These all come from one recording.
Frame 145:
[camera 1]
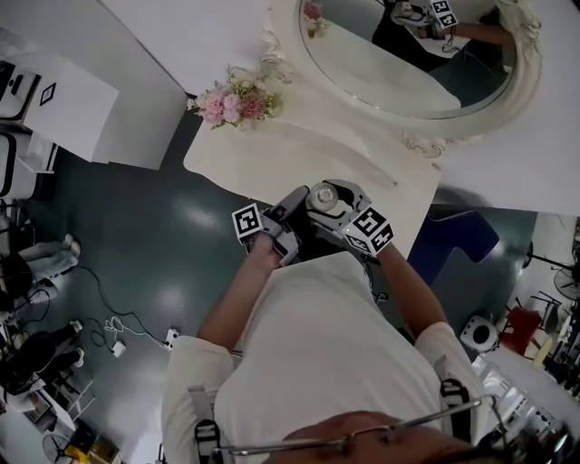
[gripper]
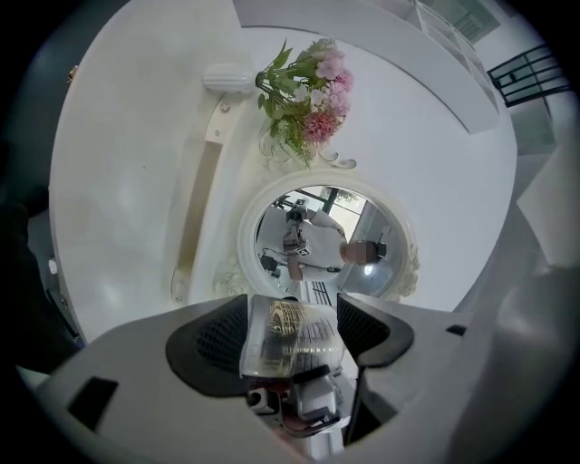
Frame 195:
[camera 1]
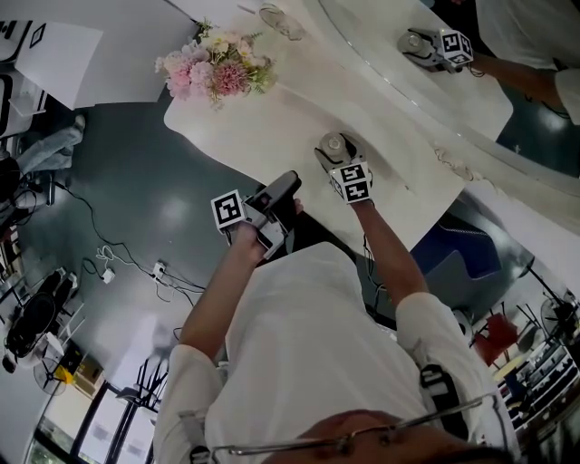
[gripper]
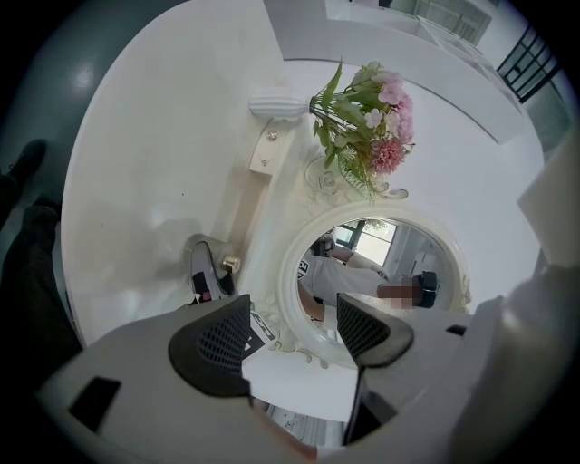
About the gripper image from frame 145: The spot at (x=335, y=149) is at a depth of 14.3 in.
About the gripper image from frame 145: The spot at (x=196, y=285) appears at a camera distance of 13.6 in.
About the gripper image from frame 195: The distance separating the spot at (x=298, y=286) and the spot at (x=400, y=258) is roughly 12.4 in.
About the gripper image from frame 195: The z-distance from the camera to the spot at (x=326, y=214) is 13.8 in.
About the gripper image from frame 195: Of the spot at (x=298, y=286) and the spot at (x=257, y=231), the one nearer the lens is the spot at (x=257, y=231).
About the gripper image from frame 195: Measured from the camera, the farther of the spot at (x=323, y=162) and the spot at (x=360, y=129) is the spot at (x=323, y=162).
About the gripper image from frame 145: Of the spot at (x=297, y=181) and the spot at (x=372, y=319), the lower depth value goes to the spot at (x=372, y=319).
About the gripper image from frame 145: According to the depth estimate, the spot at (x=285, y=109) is 7.7 in from the camera.
